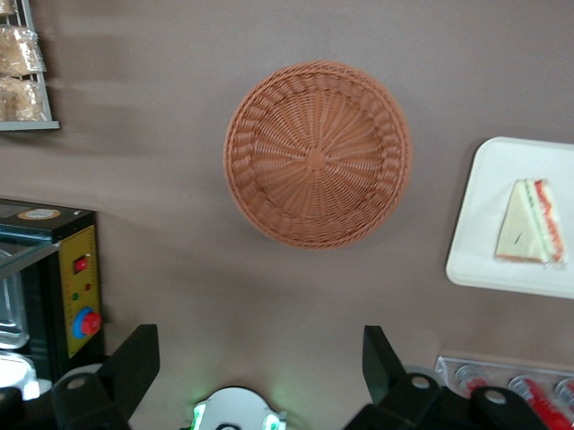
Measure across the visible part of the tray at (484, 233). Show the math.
Real size ≈ 27.1 cm
Edges: (508, 290), (525, 140)
Size in pixels = √((525 − 508)² + (290 − 140)²) = 151 px
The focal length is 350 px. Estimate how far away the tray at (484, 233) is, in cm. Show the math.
Depth = focal length × real size / size in pixels = 350 × 27.1 / 151 = 62.8 cm
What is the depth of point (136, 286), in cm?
69.8
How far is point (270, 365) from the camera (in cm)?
73.0
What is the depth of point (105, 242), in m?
0.674
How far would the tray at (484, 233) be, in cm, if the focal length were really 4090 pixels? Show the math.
Depth = focal length × real size / size in pixels = 4090 × 27.1 / 151 = 734.0 cm
